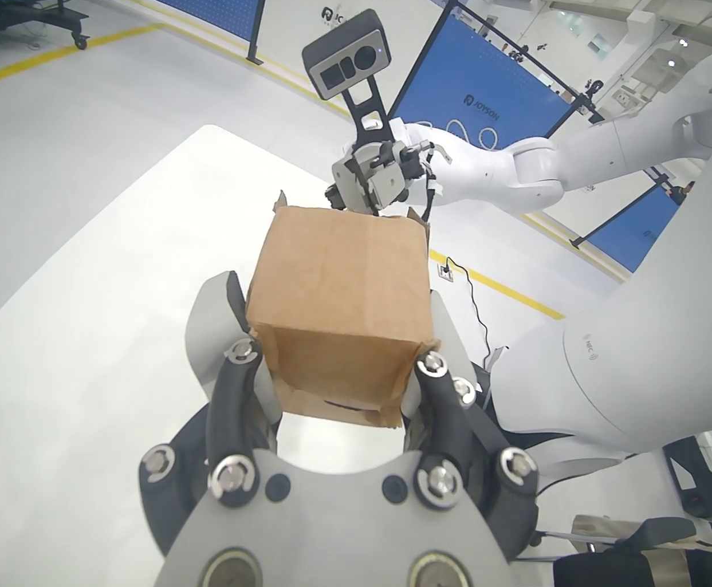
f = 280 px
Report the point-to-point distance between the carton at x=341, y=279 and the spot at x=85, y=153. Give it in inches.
67.8 in.
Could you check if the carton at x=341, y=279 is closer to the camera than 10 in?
Yes.
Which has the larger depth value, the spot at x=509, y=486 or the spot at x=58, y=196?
The spot at x=58, y=196.
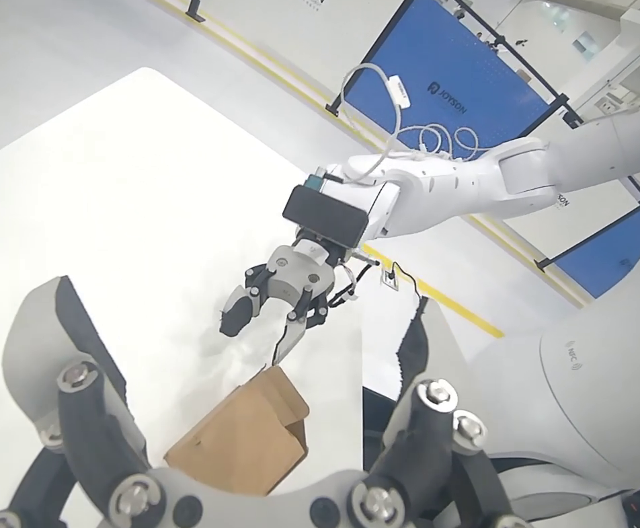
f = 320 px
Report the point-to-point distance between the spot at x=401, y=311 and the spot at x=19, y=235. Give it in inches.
70.2 in.
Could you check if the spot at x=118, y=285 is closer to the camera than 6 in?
No.
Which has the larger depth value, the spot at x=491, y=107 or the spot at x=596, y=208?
The spot at x=596, y=208.
